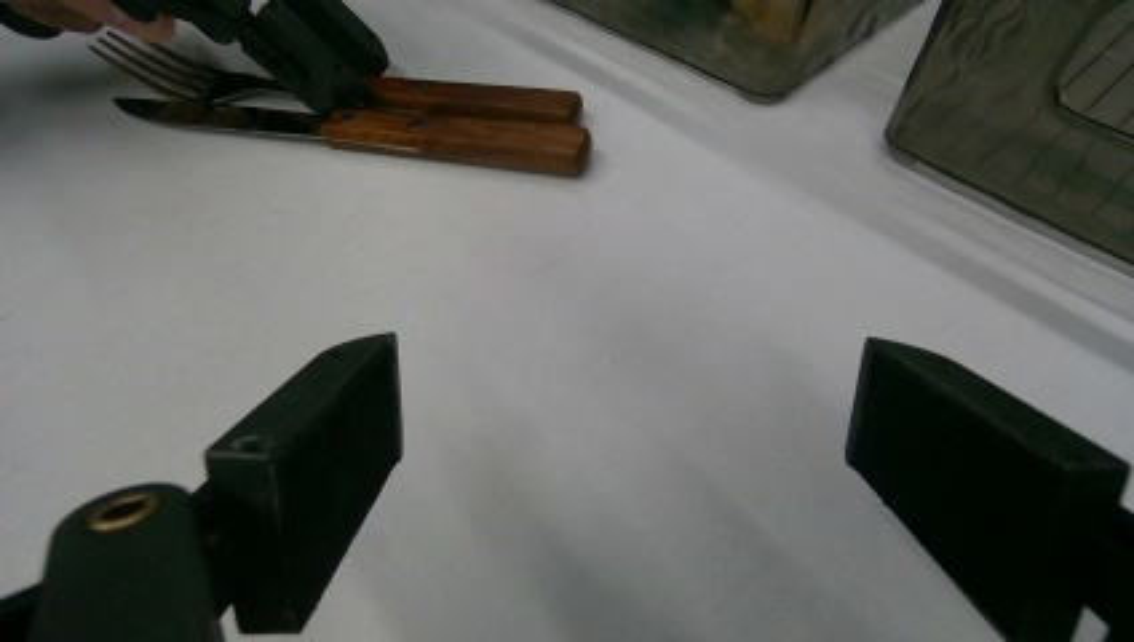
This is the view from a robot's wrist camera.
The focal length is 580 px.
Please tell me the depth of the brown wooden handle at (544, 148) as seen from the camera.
About 7.5 inches from the camera.
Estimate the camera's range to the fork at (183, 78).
Somewhere near 10.0 inches.
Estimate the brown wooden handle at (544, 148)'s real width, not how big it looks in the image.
About 0.6 inches, judging by the image.
